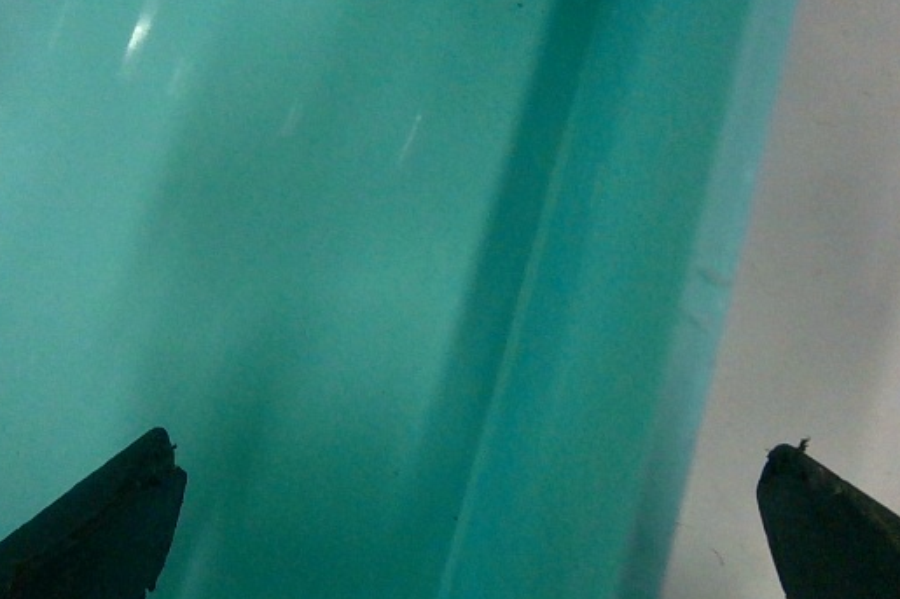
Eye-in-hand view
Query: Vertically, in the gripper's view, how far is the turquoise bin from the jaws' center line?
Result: 1 cm up
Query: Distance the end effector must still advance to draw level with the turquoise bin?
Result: about 8 cm
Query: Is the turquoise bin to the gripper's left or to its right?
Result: left
